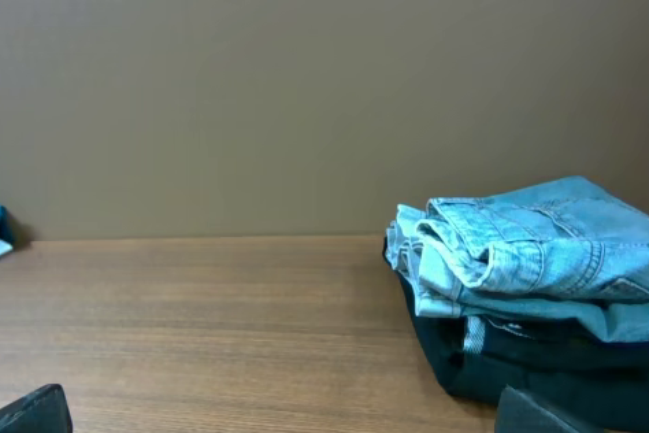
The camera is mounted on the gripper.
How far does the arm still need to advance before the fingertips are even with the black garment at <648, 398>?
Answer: About 16.3cm.
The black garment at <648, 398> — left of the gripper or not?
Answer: No.
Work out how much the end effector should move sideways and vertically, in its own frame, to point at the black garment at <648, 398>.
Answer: Right: 24.5cm, down: 15.1cm.
